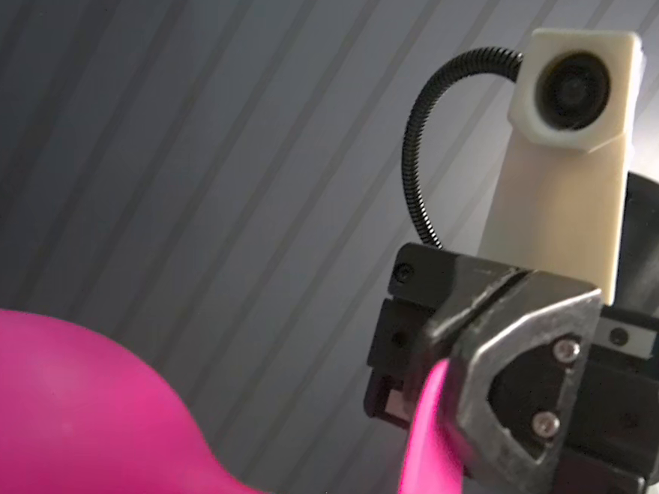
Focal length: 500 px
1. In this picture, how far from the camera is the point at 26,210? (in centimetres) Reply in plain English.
The range from the camera to the point at 26,210 is 61.5 centimetres.
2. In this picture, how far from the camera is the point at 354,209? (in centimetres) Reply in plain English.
The range from the camera to the point at 354,209 is 63.5 centimetres.
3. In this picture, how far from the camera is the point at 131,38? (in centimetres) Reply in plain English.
The range from the camera to the point at 131,38 is 60.1 centimetres.
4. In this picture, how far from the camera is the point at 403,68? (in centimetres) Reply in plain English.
The range from the camera to the point at 403,68 is 62.0 centimetres.
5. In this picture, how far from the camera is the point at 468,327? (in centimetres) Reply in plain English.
The range from the camera to the point at 468,327 is 11.1 centimetres.
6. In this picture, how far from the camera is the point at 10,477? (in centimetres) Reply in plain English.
The range from the camera to the point at 10,477 is 10.6 centimetres.
